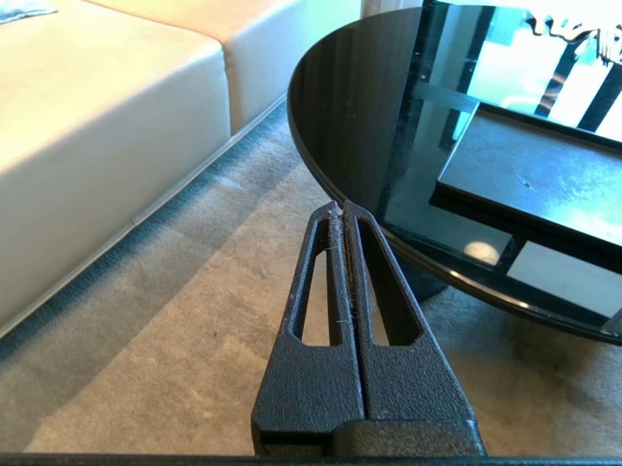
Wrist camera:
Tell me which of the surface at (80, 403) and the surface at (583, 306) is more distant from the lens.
the surface at (80, 403)
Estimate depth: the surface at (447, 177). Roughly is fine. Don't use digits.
fifty-eight centimetres
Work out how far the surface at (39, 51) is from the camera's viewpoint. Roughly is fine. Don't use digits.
eighty-four centimetres
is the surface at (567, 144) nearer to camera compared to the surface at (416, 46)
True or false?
true
